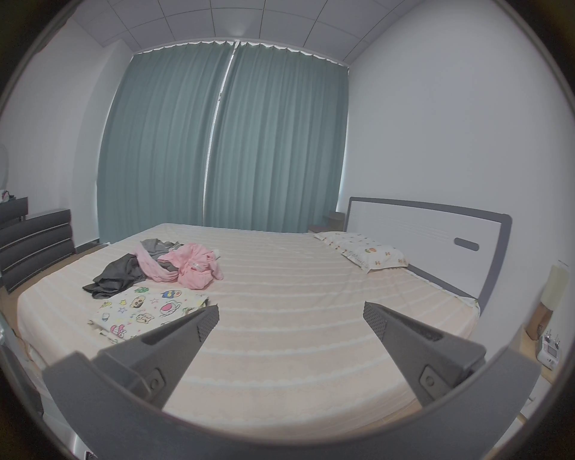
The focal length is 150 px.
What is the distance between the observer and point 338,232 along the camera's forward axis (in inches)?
52.63

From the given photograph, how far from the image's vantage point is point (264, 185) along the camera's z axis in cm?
172.2

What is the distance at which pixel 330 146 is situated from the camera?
5.889ft

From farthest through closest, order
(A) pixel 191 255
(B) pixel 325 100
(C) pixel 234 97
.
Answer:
1. (B) pixel 325 100
2. (C) pixel 234 97
3. (A) pixel 191 255

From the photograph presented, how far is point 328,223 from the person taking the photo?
6.564ft

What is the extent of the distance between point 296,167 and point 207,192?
1.067 m

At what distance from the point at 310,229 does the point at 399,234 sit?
1.145 meters

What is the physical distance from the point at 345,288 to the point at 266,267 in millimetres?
382

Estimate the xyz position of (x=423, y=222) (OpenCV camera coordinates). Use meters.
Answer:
(0.874, -0.049, 0.794)

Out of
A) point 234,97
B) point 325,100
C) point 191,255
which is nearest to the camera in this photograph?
point 191,255

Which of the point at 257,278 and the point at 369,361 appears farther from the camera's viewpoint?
the point at 257,278

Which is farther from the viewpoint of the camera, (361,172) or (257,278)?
(361,172)

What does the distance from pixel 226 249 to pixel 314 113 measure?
6.231 ft

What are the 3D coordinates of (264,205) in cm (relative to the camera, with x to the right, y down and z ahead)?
(-26.5, -28.8, 176.9)

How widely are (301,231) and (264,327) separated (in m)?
1.680

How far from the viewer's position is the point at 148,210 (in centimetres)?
145.7

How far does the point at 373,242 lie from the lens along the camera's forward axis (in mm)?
1106

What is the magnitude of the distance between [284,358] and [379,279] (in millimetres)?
647

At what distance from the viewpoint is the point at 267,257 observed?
0.892 meters

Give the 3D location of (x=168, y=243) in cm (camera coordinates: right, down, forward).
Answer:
(-55.4, 5.9, 61.1)

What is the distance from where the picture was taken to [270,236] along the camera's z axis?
138.9cm

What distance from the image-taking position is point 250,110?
149.8cm
